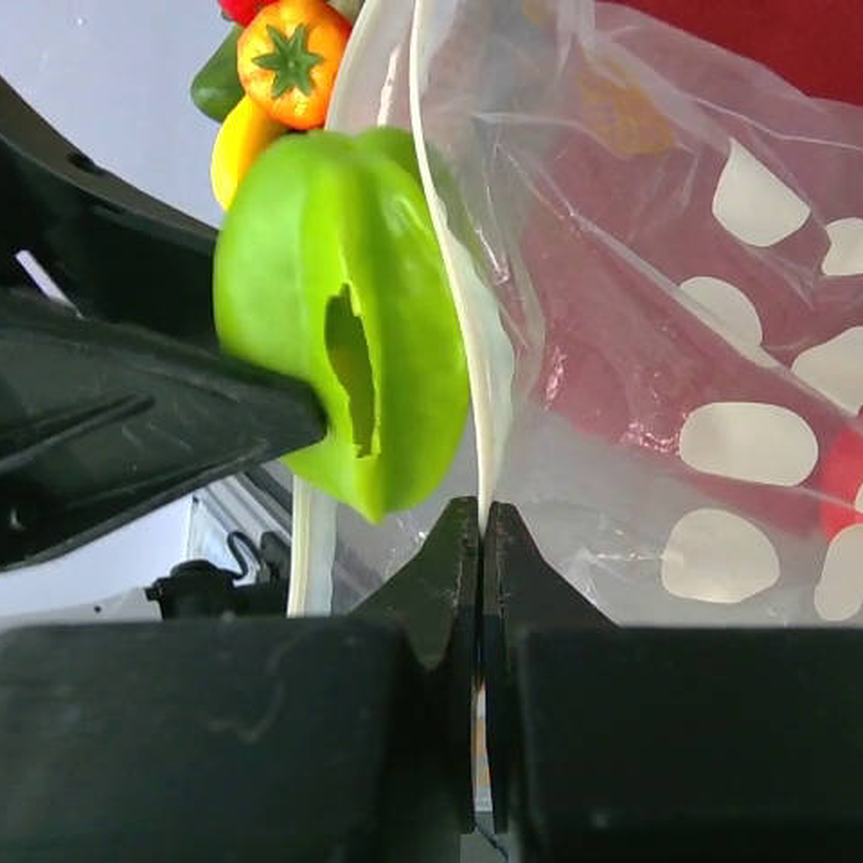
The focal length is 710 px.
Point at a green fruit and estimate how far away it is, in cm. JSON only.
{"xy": [329, 283], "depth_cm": 13.6}
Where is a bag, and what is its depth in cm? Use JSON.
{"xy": [766, 315], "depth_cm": 27.6}
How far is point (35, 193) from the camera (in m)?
0.171
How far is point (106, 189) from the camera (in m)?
0.176
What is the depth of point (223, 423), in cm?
15.0
